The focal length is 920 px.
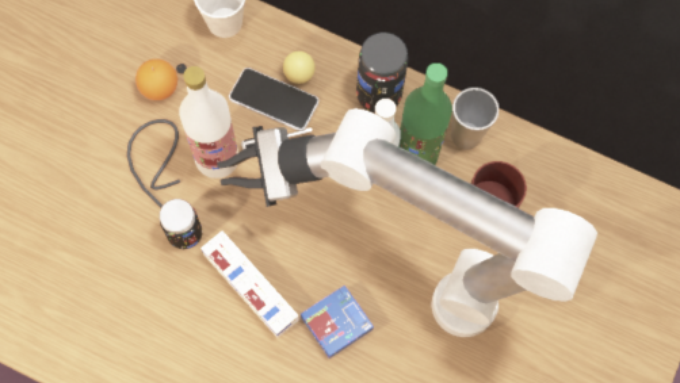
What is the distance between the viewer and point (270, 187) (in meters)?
1.411

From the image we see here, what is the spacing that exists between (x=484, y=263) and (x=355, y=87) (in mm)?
493

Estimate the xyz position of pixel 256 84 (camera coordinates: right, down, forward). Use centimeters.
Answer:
(-14.9, -19.1, 165.6)

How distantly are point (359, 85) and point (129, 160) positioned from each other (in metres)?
0.418

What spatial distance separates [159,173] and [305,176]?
13.44 inches

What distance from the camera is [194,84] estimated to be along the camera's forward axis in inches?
52.23

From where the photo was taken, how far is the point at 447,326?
148.0 cm

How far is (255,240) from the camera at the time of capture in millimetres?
1560

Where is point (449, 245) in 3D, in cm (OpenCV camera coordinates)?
(18.6, 9.3, 156.3)

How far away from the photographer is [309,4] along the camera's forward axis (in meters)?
2.286

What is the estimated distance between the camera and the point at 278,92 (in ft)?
5.417

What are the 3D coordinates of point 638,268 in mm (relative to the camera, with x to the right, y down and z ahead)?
(512, 132, 1554)

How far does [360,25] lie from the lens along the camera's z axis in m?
2.254

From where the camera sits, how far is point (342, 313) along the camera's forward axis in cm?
148.9

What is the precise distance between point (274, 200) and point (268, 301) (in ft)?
0.558

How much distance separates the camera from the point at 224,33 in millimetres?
1677
